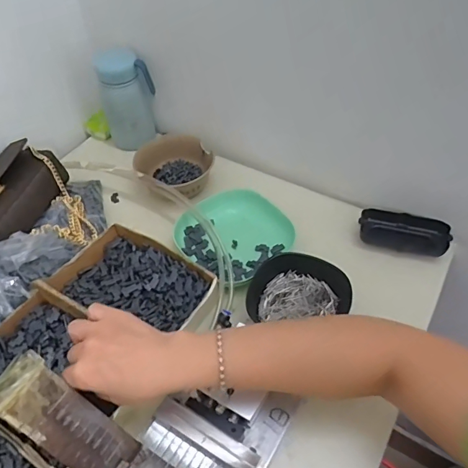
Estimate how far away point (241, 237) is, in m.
0.534
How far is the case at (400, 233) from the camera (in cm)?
55.4
